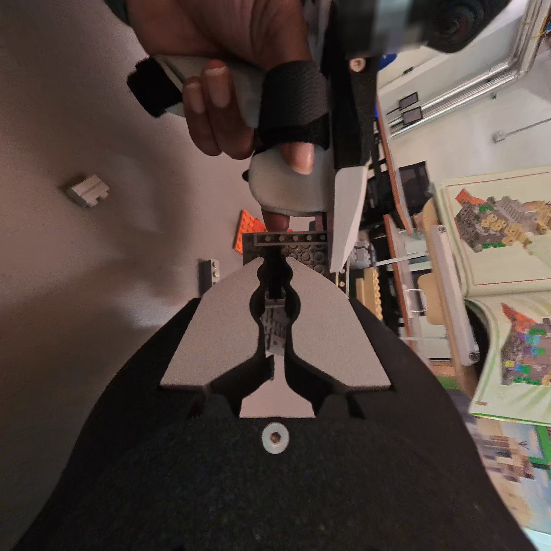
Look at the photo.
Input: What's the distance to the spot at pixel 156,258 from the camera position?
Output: Approx. 15.5 centimeters.
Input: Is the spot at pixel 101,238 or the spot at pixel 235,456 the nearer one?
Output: The spot at pixel 235,456.
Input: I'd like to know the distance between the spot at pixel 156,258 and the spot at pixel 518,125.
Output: Approx. 563.4 centimeters.
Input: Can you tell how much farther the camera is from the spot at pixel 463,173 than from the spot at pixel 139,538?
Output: Approx. 384.3 centimeters.
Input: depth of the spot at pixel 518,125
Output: Approx. 357.4 centimeters.
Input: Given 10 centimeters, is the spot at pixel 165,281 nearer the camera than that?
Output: Nope.
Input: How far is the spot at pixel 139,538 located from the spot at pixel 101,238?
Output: Approx. 13.7 centimeters.
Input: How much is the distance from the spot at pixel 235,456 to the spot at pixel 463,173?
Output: Approx. 526.7 centimeters.
